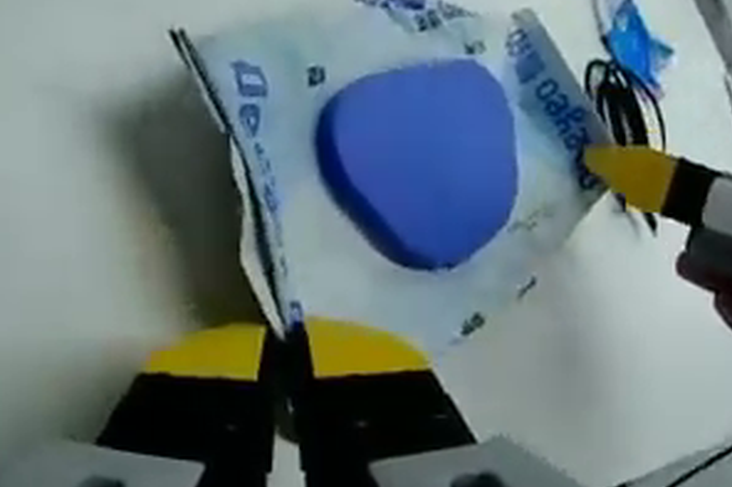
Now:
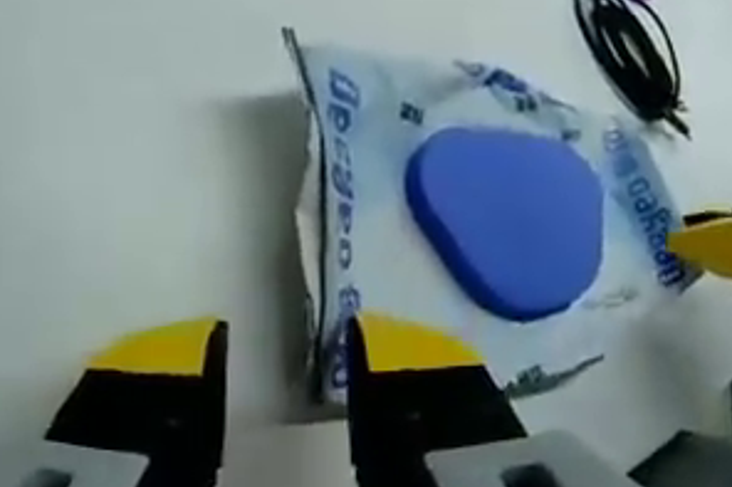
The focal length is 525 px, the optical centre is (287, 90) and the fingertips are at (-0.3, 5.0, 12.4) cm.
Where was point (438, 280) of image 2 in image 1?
[354, 245]
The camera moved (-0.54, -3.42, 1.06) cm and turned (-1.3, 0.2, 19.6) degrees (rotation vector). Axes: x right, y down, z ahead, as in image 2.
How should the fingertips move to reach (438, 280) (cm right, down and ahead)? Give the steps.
Same point in image 1: (354, 245)
Lens distortion: too large to triangulate
Depth by eye ≈ 15.3 cm
Right of the camera ≈ 4.8 cm
Down from the camera ≈ 6.0 cm
From the fingertips = (right, down, depth) − fingertips = (4.8, 6.0, 15.3) − (-0.3, 5.0, 12.4) = (5.1, 1.0, 2.9) cm
Between the fingers? no
